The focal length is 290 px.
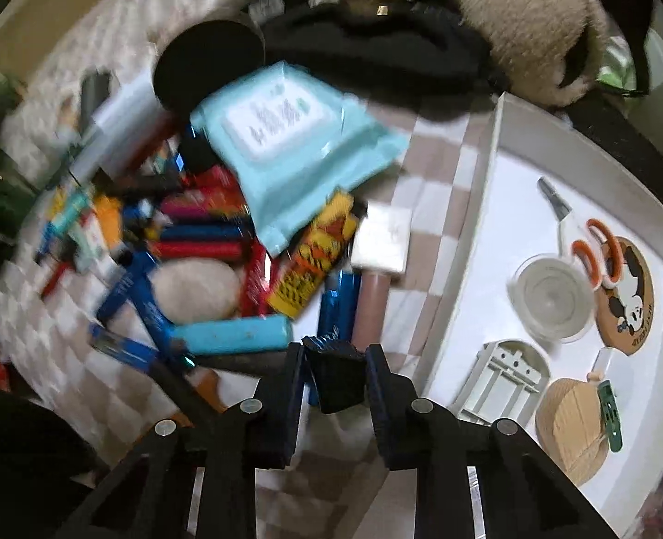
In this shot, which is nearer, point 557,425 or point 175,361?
point 557,425

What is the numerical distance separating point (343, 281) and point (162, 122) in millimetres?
216

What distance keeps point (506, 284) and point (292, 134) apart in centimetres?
16.1

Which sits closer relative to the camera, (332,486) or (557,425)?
(557,425)

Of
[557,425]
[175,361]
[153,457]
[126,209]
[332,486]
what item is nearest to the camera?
[153,457]

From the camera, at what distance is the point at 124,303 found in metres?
0.183

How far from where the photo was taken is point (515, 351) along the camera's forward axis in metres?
0.135

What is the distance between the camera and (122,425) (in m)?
0.158

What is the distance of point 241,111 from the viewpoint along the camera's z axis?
0.168 meters

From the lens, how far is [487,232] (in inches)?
6.44

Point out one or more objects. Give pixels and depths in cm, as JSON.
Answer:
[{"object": "white tray", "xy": [481, 221], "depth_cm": 11.8}, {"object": "small black block", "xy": [336, 380], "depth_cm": 11.5}]

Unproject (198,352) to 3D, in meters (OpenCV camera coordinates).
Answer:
(-0.082, 0.050, 0.156)

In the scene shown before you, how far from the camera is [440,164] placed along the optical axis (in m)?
0.176

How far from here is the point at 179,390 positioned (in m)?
0.152

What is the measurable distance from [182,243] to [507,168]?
0.237 meters

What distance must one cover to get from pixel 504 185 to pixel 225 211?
0.193 meters

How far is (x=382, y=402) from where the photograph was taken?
0.264 ft

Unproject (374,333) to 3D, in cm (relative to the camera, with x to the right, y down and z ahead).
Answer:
(2.4, 3.4, 15.1)
